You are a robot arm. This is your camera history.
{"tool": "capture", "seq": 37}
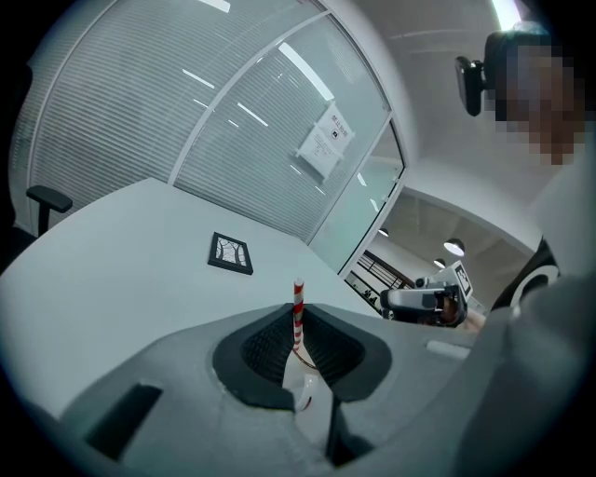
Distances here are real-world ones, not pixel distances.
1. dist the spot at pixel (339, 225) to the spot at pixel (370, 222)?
25.0 inches
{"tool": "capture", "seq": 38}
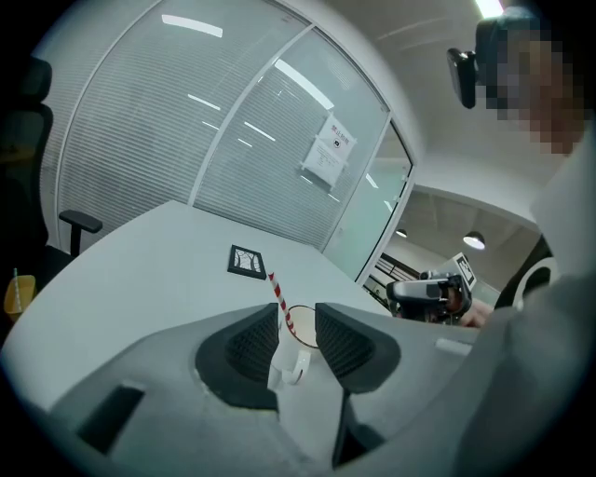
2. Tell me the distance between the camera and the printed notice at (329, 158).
37.3 inches
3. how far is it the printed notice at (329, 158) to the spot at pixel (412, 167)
63.6 inches
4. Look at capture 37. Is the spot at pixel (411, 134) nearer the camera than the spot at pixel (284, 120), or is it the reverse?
the spot at pixel (284, 120)
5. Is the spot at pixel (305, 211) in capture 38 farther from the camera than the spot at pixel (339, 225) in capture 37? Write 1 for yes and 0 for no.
0
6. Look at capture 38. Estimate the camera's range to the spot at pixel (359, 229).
61.8 inches
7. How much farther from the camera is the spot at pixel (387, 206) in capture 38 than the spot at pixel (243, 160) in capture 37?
39.1 inches
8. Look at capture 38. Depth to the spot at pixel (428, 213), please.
137.9 inches
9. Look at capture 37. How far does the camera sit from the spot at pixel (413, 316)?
5.9 inches
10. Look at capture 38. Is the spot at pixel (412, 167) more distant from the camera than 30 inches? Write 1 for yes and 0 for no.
1
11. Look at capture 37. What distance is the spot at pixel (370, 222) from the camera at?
73.2 inches
